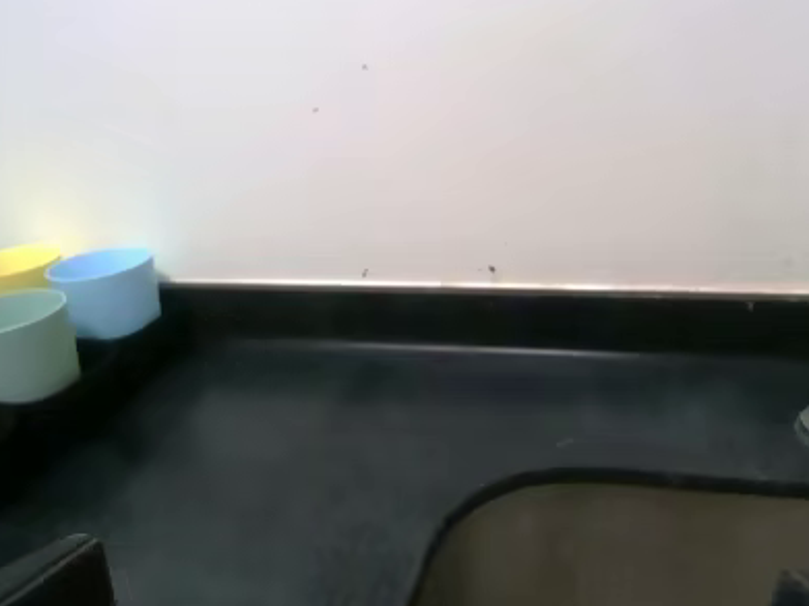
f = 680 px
Which sideways direction, as seen in the image, moves the gripper toward the mint cup at (7,336)?
Answer: left
Is 10 centimeters of forward travel enough to carry the fingertips beyond the point where they line up with the mint cup at (7,336)? True or false?
Answer: false
